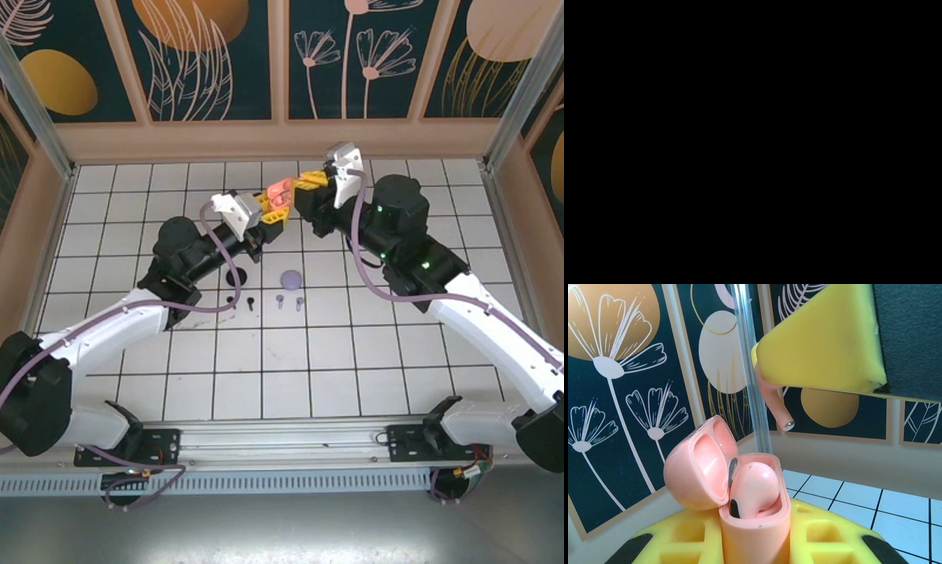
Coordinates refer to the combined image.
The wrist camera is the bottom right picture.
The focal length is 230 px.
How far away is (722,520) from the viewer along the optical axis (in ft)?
0.208

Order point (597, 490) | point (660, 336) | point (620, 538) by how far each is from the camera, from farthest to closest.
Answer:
1. point (660, 336)
2. point (620, 538)
3. point (597, 490)

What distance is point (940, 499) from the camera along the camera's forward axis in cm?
59.8

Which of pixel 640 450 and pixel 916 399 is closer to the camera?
pixel 916 399

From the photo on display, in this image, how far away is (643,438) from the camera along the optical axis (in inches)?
20.64

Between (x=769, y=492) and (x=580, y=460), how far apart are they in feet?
1.615

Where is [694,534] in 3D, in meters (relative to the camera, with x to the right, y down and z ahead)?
(-0.018, 0.033, 0.069)

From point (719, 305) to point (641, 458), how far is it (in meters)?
0.484

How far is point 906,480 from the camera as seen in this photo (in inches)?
24.96

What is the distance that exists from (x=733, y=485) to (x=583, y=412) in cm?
47.8

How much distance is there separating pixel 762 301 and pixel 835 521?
76.1 centimetres

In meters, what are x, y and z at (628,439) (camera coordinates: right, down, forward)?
(-0.271, 0.029, 0.497)

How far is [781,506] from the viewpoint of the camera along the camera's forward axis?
68mm

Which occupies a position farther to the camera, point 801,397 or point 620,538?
point 801,397

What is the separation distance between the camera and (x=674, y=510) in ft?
1.970

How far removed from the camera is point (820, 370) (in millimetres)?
70

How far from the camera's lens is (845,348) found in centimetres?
6.4

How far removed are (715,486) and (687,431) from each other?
1.900 feet

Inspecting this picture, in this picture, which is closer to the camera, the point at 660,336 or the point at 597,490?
the point at 597,490

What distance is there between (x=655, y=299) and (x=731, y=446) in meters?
0.560

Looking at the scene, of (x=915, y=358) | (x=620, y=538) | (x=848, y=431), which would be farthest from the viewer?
(x=848, y=431)

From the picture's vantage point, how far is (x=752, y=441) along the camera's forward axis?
33.81 inches

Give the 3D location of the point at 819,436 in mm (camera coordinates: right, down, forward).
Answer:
(214, 37, 753)
